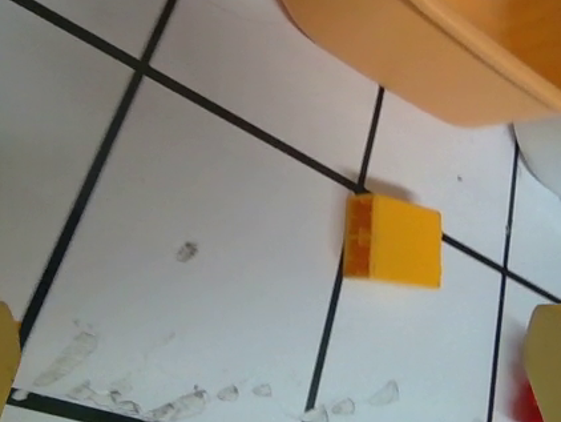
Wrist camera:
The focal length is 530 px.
(1) Is it false that the orange tub at (372, 15) sits right of the photo's centre?
Solution: no
(2) Which half of the photo could be discarded by mistake without losing the yellow brick at (392, 241), right or left?
Solution: left
(3) Panning which way, left or right, would be a mistake if you want the yellow brick at (392, 241) centred in the shot?
Solution: left
